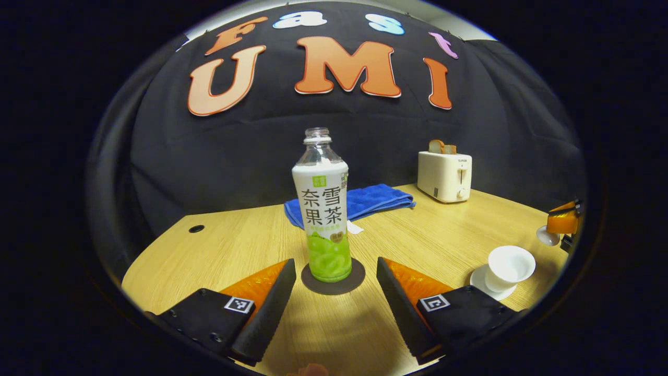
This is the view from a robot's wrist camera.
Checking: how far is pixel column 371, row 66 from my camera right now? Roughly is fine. 38 centimeters
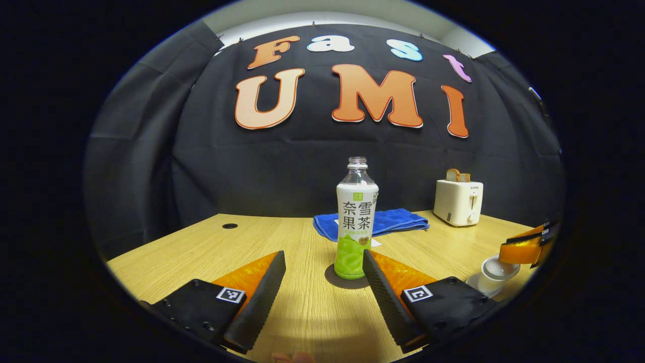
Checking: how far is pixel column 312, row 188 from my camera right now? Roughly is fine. 54 centimeters
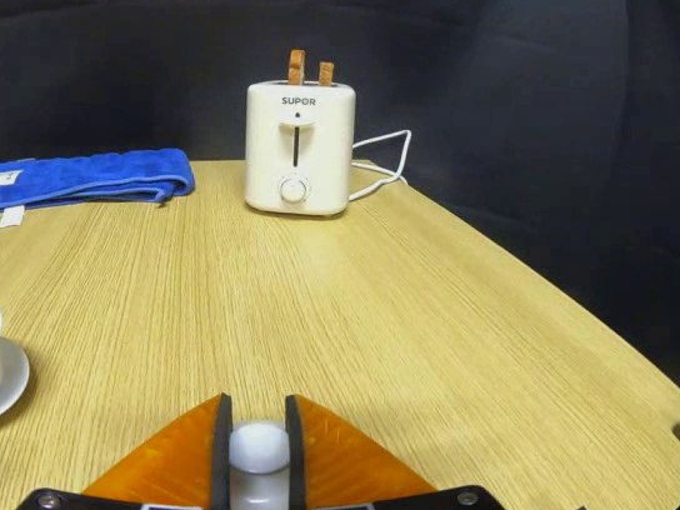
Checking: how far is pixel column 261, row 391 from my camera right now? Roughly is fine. 20 centimeters
